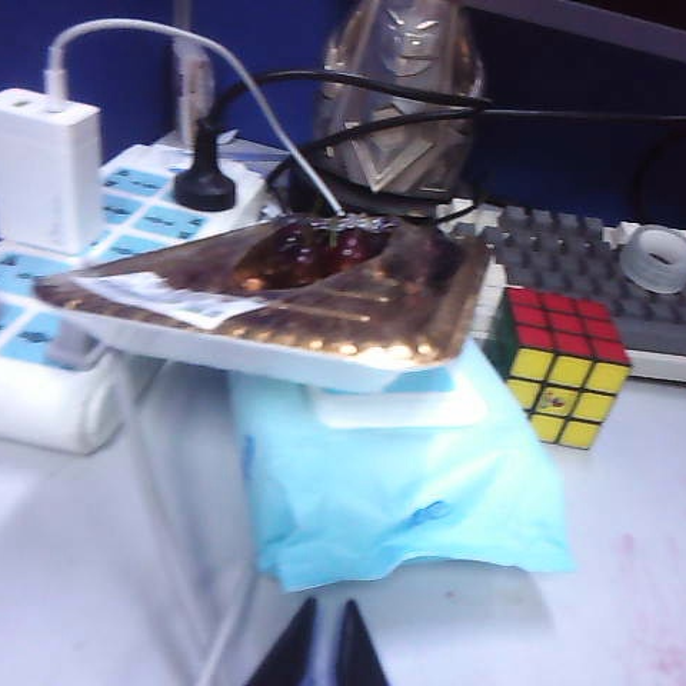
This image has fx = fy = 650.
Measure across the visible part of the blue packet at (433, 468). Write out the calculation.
Actual span ~ 11.8 cm
Edges: (248, 492), (548, 454)
Span in pixels = sqrt((548 - 248)**2 + (492 - 454)**2) = 302 px
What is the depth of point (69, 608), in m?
0.22
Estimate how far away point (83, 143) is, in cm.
31.2
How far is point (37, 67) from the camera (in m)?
0.35
